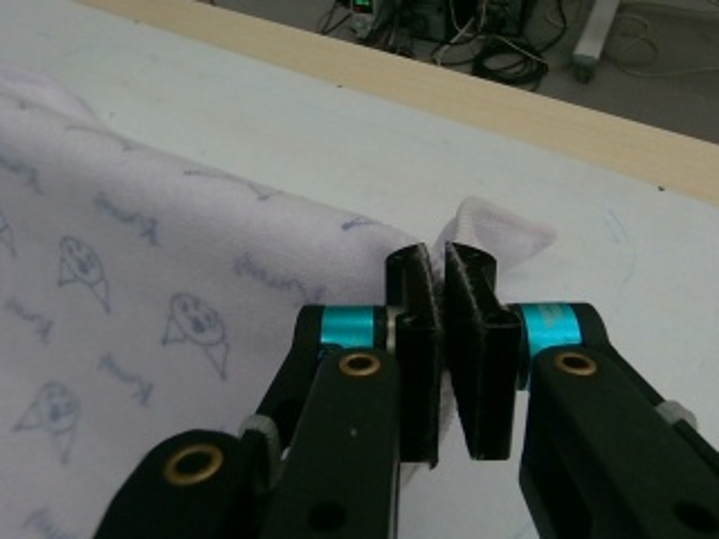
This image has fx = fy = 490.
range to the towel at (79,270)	7.3 in
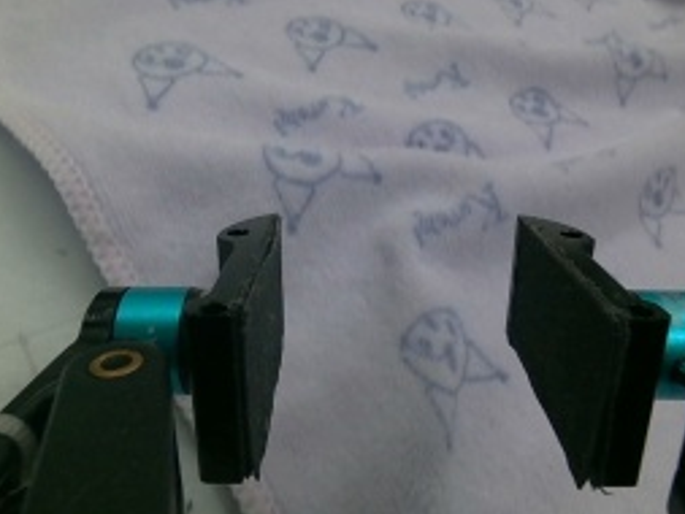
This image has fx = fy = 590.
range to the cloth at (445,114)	7.4 in
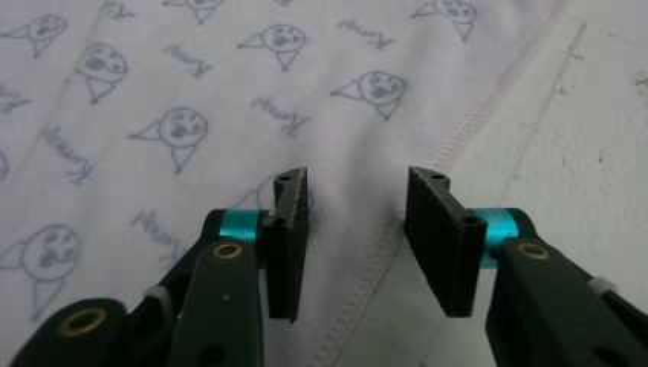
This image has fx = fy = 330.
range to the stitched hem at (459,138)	4.9 in
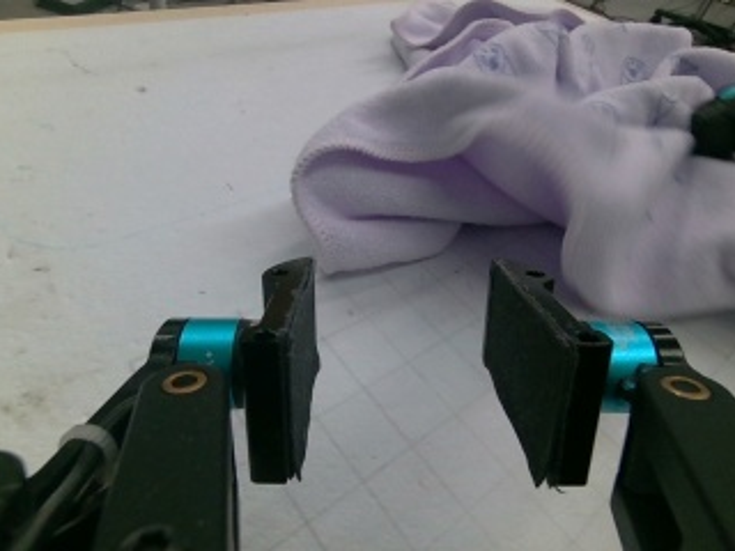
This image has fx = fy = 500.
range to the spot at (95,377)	5.9 in
